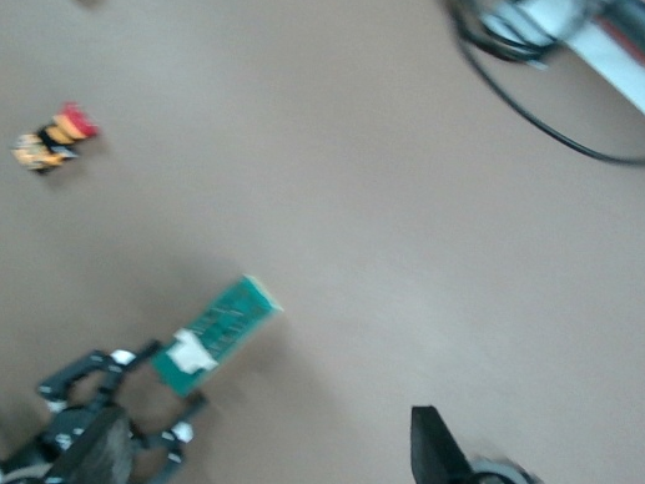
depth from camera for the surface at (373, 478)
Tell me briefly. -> Estimated at 0.447 m.
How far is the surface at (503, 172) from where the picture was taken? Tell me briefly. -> About 0.490 m.
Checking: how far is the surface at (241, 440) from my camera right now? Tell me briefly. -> Looks like 0.451 m.
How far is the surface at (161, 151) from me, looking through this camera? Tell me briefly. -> Close to 0.490 m.
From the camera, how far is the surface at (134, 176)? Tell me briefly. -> Depth: 0.486 m.
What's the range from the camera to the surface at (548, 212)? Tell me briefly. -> Approximately 0.484 m.
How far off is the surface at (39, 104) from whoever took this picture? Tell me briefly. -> It's roughly 0.498 m from the lens.
